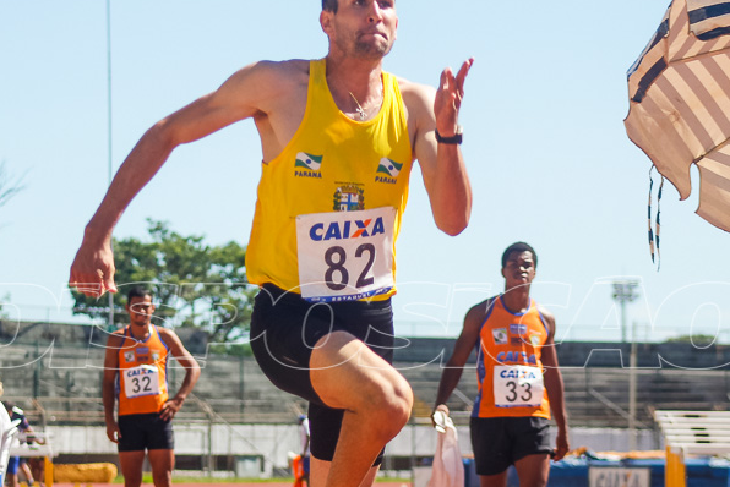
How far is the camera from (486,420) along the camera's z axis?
873 centimetres

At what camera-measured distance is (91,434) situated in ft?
134

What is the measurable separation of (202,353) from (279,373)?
156ft

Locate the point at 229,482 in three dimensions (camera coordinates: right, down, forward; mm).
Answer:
(-3651, 6472, 36549)

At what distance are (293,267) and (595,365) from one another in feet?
171

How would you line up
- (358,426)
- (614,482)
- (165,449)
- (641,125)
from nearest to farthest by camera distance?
(358,426)
(641,125)
(165,449)
(614,482)

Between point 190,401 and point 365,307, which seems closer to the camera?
point 365,307

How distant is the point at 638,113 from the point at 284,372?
6.29ft

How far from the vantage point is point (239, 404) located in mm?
47264

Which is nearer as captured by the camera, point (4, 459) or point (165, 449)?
point (4, 459)

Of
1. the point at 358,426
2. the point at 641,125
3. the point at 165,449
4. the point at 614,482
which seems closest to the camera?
the point at 358,426

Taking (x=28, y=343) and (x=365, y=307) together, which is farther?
(x=28, y=343)

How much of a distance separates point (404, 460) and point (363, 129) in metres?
39.9

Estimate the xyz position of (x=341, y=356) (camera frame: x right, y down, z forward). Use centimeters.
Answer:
(-7, 35, 421)

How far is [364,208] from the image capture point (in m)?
4.57

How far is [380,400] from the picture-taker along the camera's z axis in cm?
417

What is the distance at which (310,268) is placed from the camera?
451 centimetres

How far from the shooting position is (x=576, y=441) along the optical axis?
143 feet

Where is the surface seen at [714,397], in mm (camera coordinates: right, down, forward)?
(12942, 5714, 51487)

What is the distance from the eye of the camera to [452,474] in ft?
29.3

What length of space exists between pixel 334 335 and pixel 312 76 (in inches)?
38.1

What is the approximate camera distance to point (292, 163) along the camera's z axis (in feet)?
15.1

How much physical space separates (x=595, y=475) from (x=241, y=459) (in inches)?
692
